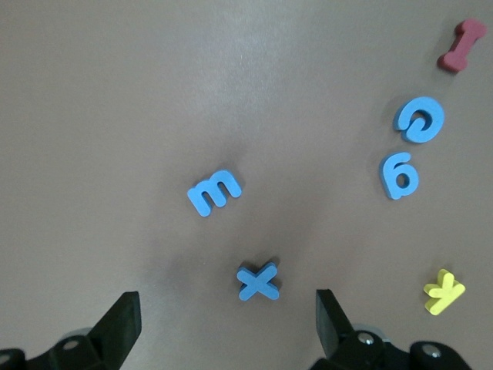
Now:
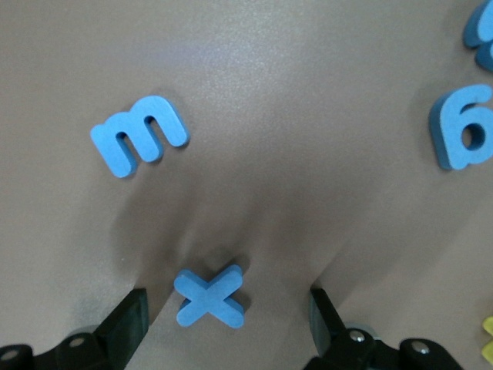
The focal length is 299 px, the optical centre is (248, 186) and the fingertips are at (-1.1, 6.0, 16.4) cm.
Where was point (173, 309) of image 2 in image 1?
[237, 291]
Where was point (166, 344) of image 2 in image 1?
[232, 313]
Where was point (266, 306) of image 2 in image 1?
[292, 285]
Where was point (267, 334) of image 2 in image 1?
[293, 303]
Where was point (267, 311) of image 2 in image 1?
[292, 288]
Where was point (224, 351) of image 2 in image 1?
[267, 314]
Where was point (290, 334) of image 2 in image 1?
[307, 303]
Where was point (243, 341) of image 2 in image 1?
[278, 308]
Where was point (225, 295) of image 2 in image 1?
[267, 280]
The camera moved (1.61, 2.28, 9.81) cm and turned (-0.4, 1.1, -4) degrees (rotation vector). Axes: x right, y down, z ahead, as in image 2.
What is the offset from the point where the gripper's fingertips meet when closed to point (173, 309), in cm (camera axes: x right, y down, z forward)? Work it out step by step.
Same point in image 1: (237, 291)
Lens distortion: small
With the camera's turn undone = (237, 291) rotated by (0.4, -1.1, 4) degrees = (224, 288)
Parallax in x = 224 - 173 = 51 px
Pixels from centre = 224 - 248 = -24 px
Depth = (focal length * move right - pixels from centre * move ahead) / parallax = (299 * 1.61 - (-24) * 9.81) / 51 = (481.39 - (-235.44)) / 51 = 716.83 / 51 = 14.1 cm
Right of the camera = (x - centre x) * depth / focal length = (173 - 248) * 14.1 / 299 = -3.5 cm
Down from the camera = (y - centre y) * depth / focal length = (309 - 186) * 14.1 / 299 = 5.8 cm
From the fingertips = (right, down, depth) - fingertips = (-3.5, 5.8, 14.1) - (-1.1, 6.0, 16.4) = (-2.4, -0.2, -2.3) cm
Between the fingers? maybe
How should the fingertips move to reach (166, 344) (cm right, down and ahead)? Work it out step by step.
Same point in image 1: (232, 313)
Lens distortion: small
With the camera's turn undone = (232, 313) rotated by (0.4, -1.1, 4) degrees = (218, 309)
Parallax in x = 218 - 166 = 52 px
Pixels from centre = 218 - 248 = -30 px
Depth = (focal length * move right - pixels from centre * move ahead) / parallax = (299 * 1.61 - (-30) * 9.81) / 52 = (481.39 - (-294.3)) / 52 = 775.69 / 52 = 14.9 cm
Right of the camera = (x - centre x) * depth / focal length = (166 - 248) * 14.9 / 299 = -4.1 cm
Down from the camera = (y - centre y) * depth / focal length = (344 - 186) * 14.9 / 299 = 7.9 cm
From the fingertips = (right, down, depth) - fingertips = (-4.1, 7.9, 14.9) - (-1.1, 6.0, 16.4) = (-3.0, 1.9, -1.5) cm
Between the fingers? maybe
